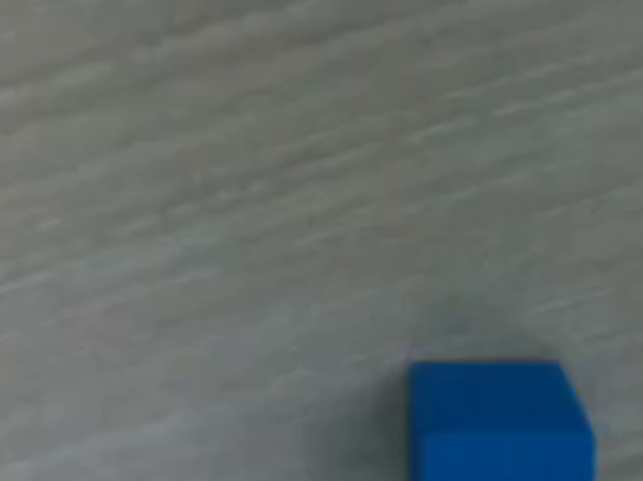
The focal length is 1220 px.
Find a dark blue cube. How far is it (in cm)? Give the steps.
Pixel: (499, 433)
Endpoints: (411, 475), (593, 475)
Apparent size = 593 - 411 = 182 px
Physical size ~ 2.6 cm
Depth = focal length * physical size / apparent size = 1220 * 2.6 / 182 = 17.4 cm
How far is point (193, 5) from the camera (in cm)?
19.1
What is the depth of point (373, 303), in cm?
20.1
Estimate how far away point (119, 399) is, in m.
0.20
